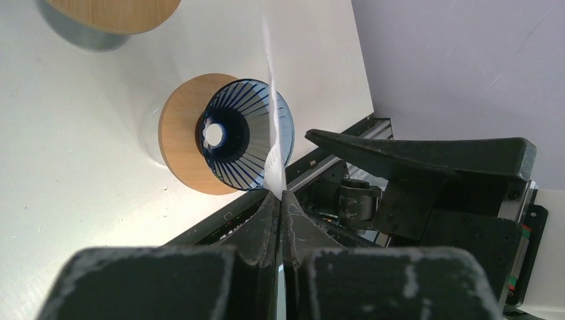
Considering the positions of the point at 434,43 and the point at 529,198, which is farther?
the point at 434,43

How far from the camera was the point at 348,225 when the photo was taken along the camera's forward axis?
454 millimetres

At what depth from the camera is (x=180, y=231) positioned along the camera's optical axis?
411mm

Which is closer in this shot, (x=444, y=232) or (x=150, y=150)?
(x=444, y=232)

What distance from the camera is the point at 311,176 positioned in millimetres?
563

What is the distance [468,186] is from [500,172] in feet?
0.080

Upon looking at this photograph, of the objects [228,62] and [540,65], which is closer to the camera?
[228,62]

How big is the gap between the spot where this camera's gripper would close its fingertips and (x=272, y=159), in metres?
0.026

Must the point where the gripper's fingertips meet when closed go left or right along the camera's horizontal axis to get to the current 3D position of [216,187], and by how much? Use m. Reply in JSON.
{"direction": "left", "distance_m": 0.065}

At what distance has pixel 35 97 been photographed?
0.299 metres

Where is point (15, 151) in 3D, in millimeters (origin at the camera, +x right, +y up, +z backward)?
(-277, 11, -292)

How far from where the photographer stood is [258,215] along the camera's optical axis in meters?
0.107

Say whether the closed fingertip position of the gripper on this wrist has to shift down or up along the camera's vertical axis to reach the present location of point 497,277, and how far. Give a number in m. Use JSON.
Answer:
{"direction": "down", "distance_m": 0.036}

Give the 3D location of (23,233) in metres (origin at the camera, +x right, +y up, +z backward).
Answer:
(-0.276, -0.077, -0.300)

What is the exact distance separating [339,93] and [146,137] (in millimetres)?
399

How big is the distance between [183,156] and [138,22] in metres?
0.116

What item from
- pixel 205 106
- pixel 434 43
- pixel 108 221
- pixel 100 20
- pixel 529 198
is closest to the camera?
pixel 529 198

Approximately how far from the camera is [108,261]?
0.033 m

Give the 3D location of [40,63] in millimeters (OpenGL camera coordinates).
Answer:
(-257, 104, -300)

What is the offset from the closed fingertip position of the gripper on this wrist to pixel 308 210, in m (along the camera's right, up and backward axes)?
(0.049, -0.076, -0.401)

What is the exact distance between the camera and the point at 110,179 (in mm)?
350

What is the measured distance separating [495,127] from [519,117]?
0.044m

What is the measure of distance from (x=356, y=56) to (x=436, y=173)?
541 mm

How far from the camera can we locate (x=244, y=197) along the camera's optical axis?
0.482m

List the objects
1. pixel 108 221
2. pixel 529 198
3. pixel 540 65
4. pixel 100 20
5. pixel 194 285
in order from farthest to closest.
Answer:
pixel 540 65 > pixel 108 221 > pixel 100 20 > pixel 529 198 > pixel 194 285

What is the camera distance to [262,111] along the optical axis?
0.278 m

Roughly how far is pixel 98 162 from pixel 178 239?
15.0 centimetres
